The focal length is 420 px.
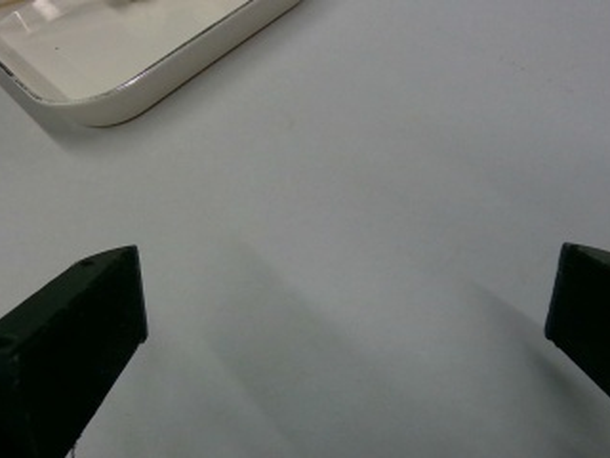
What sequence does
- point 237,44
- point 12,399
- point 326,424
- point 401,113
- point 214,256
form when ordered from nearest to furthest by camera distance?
1. point 12,399
2. point 326,424
3. point 214,256
4. point 401,113
5. point 237,44

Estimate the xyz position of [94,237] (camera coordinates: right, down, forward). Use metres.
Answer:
(-0.071, 0.003, 0.140)

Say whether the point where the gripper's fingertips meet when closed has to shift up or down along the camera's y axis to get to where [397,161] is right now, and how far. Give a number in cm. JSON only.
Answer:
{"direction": "up", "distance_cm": 2.9}

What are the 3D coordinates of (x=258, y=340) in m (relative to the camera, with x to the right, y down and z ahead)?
(-0.013, 0.030, 0.113)

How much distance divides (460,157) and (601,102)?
55 millimetres

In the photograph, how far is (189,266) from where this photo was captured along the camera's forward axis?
129 millimetres

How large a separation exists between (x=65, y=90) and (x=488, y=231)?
184 millimetres

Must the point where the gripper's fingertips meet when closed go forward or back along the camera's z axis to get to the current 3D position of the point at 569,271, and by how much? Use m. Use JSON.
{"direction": "back", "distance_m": 0.032}

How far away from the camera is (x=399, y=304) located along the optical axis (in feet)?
0.37

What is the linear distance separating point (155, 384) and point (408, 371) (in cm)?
6.6

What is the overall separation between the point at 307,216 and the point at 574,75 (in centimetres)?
11.3

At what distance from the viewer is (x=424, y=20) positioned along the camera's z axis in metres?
0.18

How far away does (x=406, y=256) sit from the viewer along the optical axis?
0.395ft

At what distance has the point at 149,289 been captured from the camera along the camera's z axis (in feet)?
0.41

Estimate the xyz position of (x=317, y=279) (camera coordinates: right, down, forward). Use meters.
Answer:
(0.004, 0.015, 0.120)

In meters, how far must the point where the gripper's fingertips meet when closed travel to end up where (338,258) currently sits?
0.01

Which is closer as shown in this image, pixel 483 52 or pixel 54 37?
pixel 483 52

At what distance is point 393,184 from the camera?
0.444 feet

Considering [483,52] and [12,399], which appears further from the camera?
[483,52]

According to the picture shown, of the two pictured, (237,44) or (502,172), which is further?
(237,44)

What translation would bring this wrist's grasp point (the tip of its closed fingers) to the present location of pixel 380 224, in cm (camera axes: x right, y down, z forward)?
(1.4, -0.8, 1.5)

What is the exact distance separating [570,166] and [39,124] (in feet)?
0.68

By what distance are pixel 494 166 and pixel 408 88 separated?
0.05 m

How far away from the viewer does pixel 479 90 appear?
15.3 centimetres

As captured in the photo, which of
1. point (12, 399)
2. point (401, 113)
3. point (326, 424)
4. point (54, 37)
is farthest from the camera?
point (54, 37)

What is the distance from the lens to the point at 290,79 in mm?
171

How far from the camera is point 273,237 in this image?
130 mm
